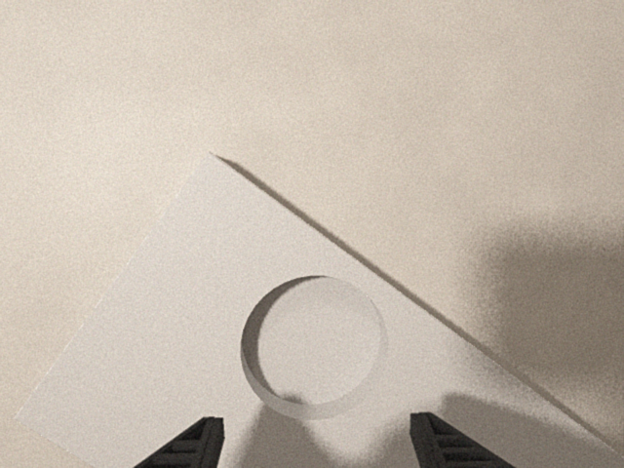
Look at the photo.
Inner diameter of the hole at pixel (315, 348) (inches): 2.1
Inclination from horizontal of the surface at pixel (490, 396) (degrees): 0
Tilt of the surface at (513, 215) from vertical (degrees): 90
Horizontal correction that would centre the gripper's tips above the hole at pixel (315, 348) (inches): 0.4
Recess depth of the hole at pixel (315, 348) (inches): 0.5
